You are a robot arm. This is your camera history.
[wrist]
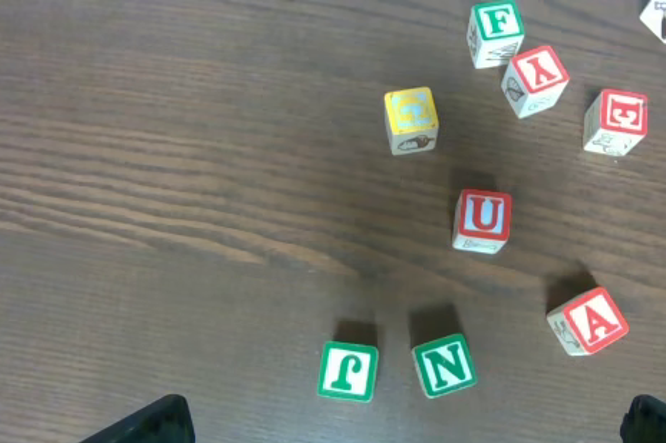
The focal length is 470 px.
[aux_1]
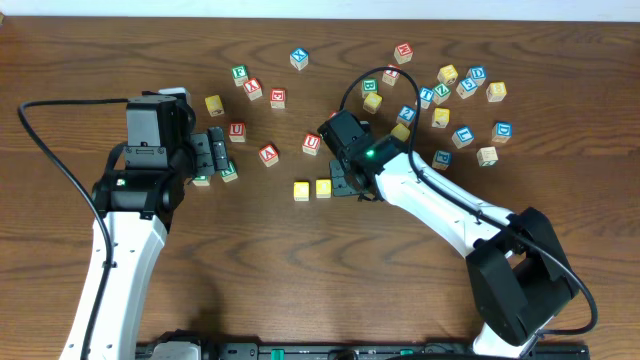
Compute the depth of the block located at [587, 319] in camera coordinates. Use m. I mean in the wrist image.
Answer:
About 0.265 m
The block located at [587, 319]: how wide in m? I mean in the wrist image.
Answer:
About 0.040 m
